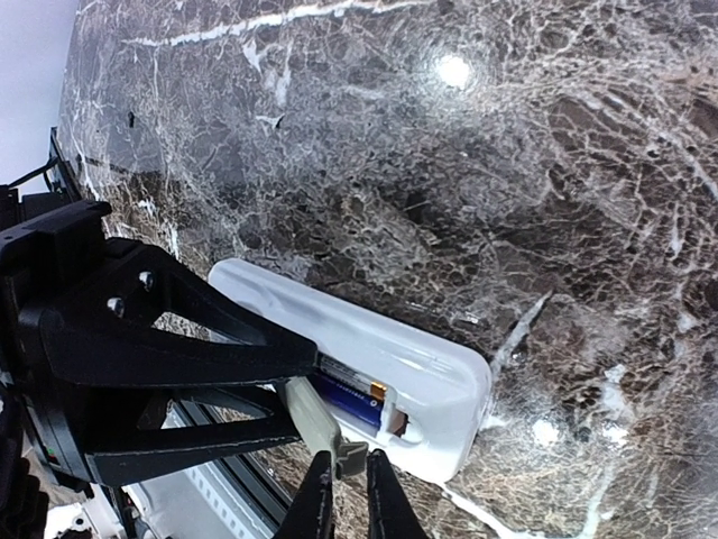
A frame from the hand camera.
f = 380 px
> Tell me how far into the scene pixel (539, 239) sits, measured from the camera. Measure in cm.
9.6 cm
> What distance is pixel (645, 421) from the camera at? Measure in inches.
3.2 in
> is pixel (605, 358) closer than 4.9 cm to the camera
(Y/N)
N
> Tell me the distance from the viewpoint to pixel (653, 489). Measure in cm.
8.0 cm
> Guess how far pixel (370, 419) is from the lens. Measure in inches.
4.7 in
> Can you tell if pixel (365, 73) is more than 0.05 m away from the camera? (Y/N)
Y
